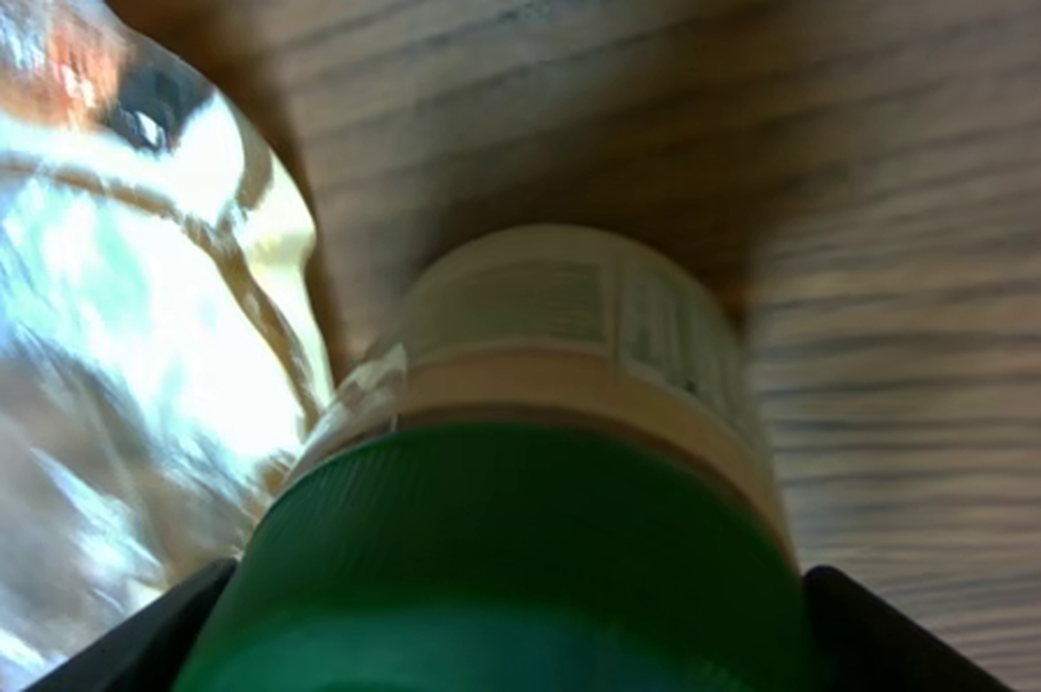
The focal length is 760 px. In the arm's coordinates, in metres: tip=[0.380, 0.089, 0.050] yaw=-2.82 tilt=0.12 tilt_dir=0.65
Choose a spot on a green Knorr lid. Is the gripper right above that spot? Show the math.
Green Knorr lid: pixel (507, 588)
Where the gripper would land: (579, 374)
Error right in the image ≈ 0.001 m
Error up in the image ≈ 0.028 m, ignoring height (the point only appears below the landing spot because of the viewpoint)
Image right, in the arm's axes = (cos(yaw), sin(yaw)) = (cos(-2.82), sin(-2.82)) = (-0.949, -0.316)
Image up, in the arm's axes = (-sin(yaw), cos(yaw)) = (0.316, -0.949)
Move = error right × image right + error up × image up = 0.001 × (-0.949, -0.316) + 0.028 × (0.316, -0.949) = (0.008, -0.027) m
Target = tip + move = (0.380, 0.089) + (0.008, -0.027) = (0.388, 0.062) m
Length of the move = √(0.008² + (-0.027)²) = 0.028 m
Lined up (within 0.02 m)? 0.028 ≥ 0.02, so no
